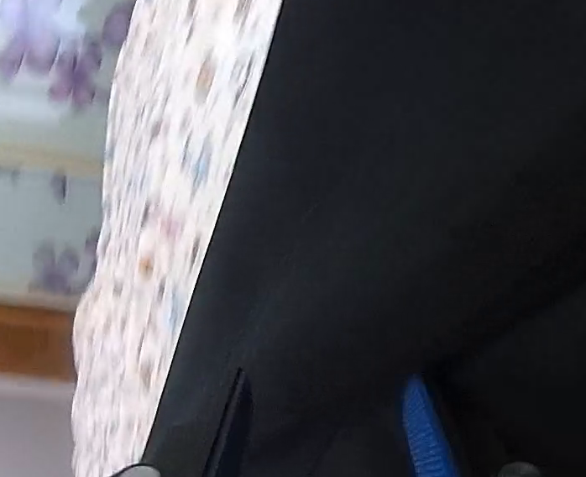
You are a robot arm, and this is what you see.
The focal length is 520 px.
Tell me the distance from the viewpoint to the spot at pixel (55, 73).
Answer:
About 193.3cm
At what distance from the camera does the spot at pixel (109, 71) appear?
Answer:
About 200.4cm
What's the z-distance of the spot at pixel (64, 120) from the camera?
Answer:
About 204.0cm
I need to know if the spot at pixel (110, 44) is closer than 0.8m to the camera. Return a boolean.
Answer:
False
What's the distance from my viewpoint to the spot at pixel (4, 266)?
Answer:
About 226.0cm
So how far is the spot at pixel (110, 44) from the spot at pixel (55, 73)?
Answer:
About 26.1cm
